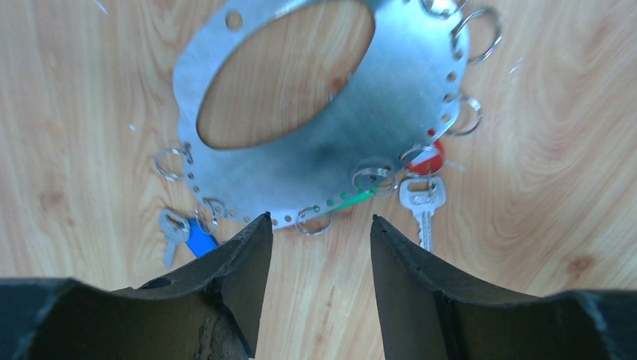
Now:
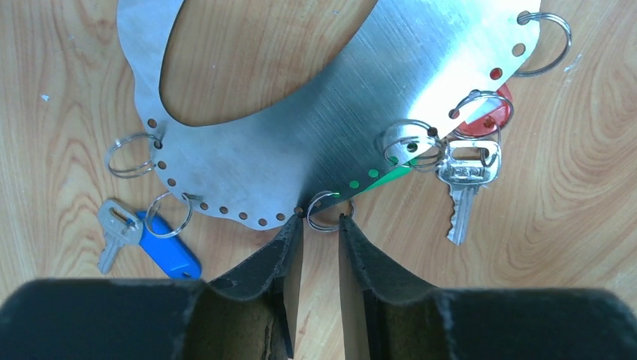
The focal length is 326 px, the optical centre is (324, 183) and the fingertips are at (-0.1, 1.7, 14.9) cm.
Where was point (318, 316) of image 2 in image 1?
[341, 290]
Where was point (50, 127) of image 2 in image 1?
[135, 149]
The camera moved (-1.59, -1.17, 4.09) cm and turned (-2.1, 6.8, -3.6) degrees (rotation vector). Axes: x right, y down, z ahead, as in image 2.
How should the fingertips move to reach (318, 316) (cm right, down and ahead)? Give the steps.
Match in image 1: (341, 290)
Lens distortion: small
Without the rotation = (341, 290) rotated by (2.1, -6.8, 3.6) degrees = (296, 277)
Parallax in y = 277 - 316 = -39 px
Pixels from centre = 277 - 183 = 94 px
Depth = (focal length × move down - pixels from centre × move ahead) / parallax = (326 × (-1.17) - 94 × 4.09) / (-39) = (-381.42 - 384.46) / (-39) = -765.88 / (-39) = 19.6 cm
Right of the camera = (x - centre x) × depth / focal length = (318 - 324) × 19.6 / 326 = -0.4 cm
Down from the camera = (y - centre y) × depth / focal length = (316 - 183) × 19.6 / 326 = 8.0 cm
From the fingertips = (right, down, depth) - fingertips = (-0.4, 8.0, 19.6) - (-0.1, 1.7, 14.9) = (-0.3, 6.3, 4.7) cm
Would the fingertips close on that exact spot? no
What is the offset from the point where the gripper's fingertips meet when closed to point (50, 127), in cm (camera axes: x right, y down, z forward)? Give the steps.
Match in image 1: (135, 149)
Lens distortion: small
Without the rotation = (135, 149) rotated by (2.1, -6.8, 3.6) degrees = (81, 119)
Parallax in x = 81 - 50 = 31 px
Pixels from centre = 81 - 324 = -243 px
Depth = (focal length × move right - pixels from centre × move ahead) / parallax = (326 × (-1.59) - (-243) × 4.09) / 31 = (-518.34 - (-993.87)) / 31 = 475.53 / 31 = 15.3 cm
Right of the camera ≈ -13.0 cm
Down from the camera ≈ -2.7 cm
From the fingertips = (right, down, depth) - fingertips = (-13.0, -2.7, 15.3) - (-0.1, 1.7, 14.9) = (-12.9, -4.4, 0.4) cm
Would the fingertips close on that exact spot? no
